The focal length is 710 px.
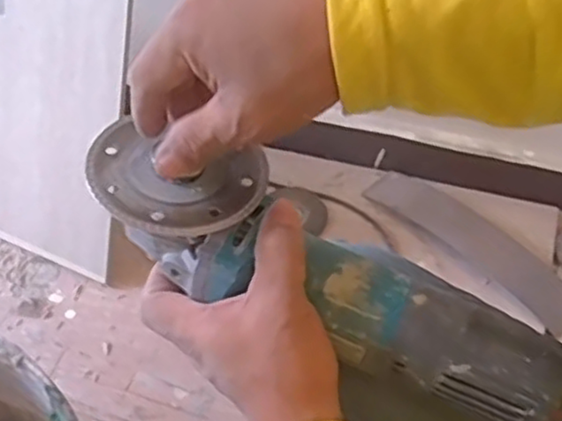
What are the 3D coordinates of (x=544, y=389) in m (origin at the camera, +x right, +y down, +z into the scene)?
(0.130, 0.089, 0.350)

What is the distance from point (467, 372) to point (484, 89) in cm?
14.0

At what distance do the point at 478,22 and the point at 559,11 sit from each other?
3.2 centimetres

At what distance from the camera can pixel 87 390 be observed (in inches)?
34.20

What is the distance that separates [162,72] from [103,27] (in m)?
0.559

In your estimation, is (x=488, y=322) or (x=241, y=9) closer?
(x=241, y=9)

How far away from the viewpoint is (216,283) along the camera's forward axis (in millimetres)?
379

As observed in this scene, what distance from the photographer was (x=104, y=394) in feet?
2.844

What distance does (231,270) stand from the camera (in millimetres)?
374

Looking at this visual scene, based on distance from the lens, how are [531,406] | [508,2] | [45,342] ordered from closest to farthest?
[508,2] < [531,406] < [45,342]

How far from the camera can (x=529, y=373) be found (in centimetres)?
35.3

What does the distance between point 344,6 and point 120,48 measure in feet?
1.945

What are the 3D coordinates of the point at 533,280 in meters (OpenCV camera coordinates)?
(0.333, 0.094, 0.948)

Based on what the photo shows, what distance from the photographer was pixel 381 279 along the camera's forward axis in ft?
1.238

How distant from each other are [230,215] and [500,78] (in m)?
0.144

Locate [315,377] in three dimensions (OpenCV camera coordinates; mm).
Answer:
(17, 84, 350)

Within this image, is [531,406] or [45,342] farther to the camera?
[45,342]

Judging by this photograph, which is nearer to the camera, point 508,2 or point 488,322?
point 508,2

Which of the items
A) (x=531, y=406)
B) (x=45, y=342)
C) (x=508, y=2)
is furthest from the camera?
(x=45, y=342)

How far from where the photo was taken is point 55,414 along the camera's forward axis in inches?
20.89

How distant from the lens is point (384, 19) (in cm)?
28.9

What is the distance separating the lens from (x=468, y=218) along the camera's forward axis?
985 mm

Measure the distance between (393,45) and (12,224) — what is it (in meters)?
0.818
